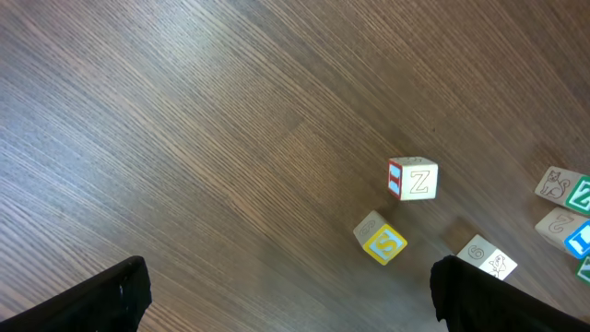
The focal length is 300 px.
Panning a tight window horizontally from the yellow cube at <382, 241> toward the pale wooden cube at <480, 253>: is that a pan to the left or right?
A. left B. right
B
If the image were rotated 90 degrees clockwise, would the yellow cube at <382, 241> be above or below the pale wooden cube at <480, 253>?
A. below B. above
B
